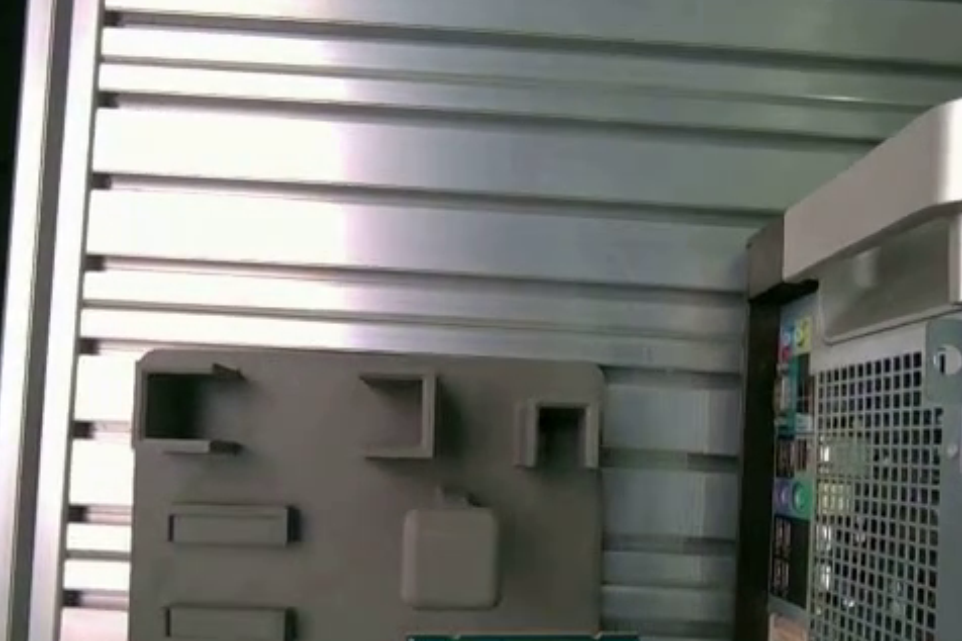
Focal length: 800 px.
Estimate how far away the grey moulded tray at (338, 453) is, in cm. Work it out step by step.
True span ≈ 21.8 cm
Opposite edges: (130, 574), (601, 580)
Span in the image = sqrt((601 - 130)^2 + (580 - 574)^2) = 471 px
Distance from the camera = focal length * true span / span in the image = 800 * 21.8 / 471 = 37.0 cm
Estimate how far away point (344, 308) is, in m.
0.382
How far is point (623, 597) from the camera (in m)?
0.381
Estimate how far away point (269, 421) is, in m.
0.373
